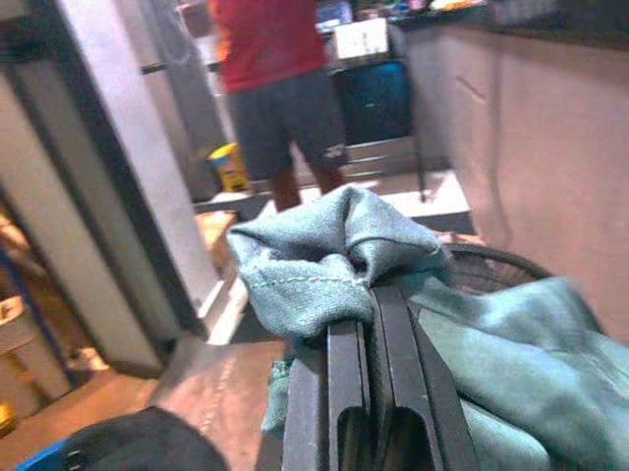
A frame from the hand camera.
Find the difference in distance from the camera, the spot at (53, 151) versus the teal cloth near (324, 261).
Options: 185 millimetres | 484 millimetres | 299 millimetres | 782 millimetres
782 millimetres
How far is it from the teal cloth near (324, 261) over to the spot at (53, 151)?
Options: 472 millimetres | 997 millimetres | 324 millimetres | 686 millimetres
997 millimetres
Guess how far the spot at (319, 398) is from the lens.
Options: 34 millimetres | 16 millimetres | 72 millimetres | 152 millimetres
72 millimetres
